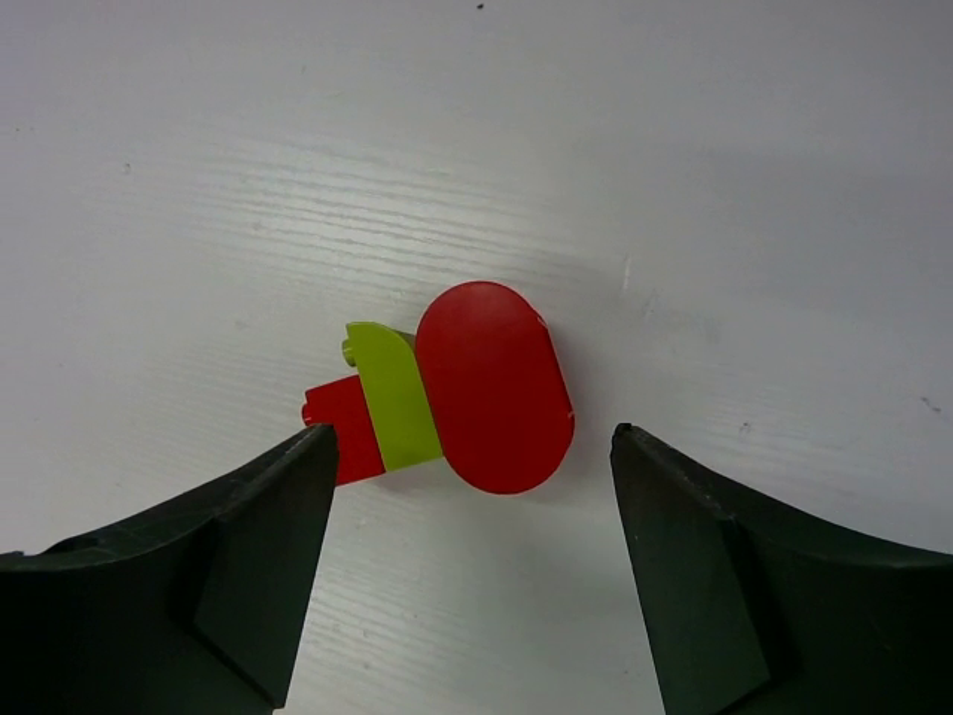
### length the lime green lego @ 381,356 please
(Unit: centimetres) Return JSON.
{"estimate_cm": 4.4}

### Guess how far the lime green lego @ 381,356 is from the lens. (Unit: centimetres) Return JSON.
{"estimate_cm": 17.9}

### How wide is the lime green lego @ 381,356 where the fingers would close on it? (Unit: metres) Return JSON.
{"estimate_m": 0.018}

